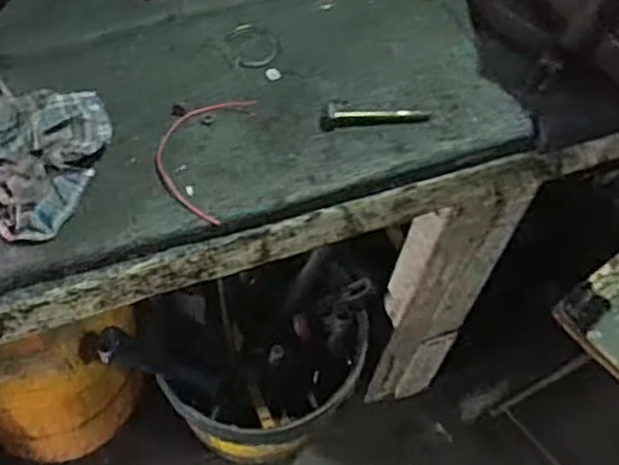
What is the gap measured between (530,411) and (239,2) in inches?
39.71

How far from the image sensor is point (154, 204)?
2.320 ft

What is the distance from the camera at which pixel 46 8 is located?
81.4 cm

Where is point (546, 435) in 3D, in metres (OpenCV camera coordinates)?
(0.431, 0.368, 1.492)

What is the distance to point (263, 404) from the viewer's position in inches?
47.56

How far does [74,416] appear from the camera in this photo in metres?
1.068

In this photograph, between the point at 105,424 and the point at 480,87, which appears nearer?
the point at 480,87

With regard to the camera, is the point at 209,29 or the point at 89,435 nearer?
the point at 209,29

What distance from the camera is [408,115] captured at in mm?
792

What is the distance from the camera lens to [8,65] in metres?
0.770

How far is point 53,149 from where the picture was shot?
2.311 feet

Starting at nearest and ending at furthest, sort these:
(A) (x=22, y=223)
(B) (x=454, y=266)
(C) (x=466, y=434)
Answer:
(A) (x=22, y=223) → (B) (x=454, y=266) → (C) (x=466, y=434)

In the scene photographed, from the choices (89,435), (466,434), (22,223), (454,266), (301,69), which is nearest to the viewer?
(22,223)

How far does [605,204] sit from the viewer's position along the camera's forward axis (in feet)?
4.976

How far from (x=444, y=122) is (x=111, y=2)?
1.391 ft

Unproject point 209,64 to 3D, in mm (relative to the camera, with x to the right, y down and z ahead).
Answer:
(-116, -195, 810)

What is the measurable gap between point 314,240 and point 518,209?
31.2 cm

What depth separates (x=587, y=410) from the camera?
1475mm

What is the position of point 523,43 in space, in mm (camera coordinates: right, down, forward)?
(248, -225, 864)

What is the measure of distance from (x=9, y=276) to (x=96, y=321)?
1.104 ft

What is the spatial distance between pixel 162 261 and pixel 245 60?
0.859ft

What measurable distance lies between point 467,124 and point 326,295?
0.471 meters

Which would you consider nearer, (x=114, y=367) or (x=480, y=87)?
(x=480, y=87)
